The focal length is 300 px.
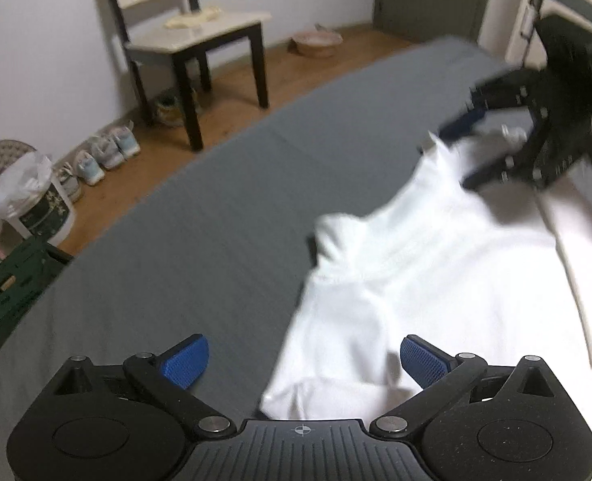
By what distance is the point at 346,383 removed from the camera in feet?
0.466

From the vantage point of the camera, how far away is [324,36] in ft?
4.960

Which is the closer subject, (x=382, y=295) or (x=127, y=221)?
(x=382, y=295)

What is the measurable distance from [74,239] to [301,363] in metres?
0.921

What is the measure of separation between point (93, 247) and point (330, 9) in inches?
80.14

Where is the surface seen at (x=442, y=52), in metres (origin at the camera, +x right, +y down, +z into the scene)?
(0.287, -0.383, 0.473)

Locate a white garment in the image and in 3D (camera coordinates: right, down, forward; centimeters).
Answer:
(424, 275), at (8.3, 2.2, 18.4)

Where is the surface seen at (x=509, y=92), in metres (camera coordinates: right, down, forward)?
(0.193, -0.140, 0.204)

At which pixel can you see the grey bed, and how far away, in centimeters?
(182,246), 19.9 centimeters

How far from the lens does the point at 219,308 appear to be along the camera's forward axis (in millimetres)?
174

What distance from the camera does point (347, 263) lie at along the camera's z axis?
0.602 feet

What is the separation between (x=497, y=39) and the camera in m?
1.394

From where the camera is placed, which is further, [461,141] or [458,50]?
[458,50]

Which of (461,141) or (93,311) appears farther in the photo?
(461,141)

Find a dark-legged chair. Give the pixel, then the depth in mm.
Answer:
(205, 44), 733 mm

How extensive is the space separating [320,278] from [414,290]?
0.060 metres

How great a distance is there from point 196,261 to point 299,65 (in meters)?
1.528

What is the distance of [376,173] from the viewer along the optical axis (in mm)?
242

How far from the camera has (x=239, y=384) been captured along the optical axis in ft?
0.485

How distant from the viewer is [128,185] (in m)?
0.889
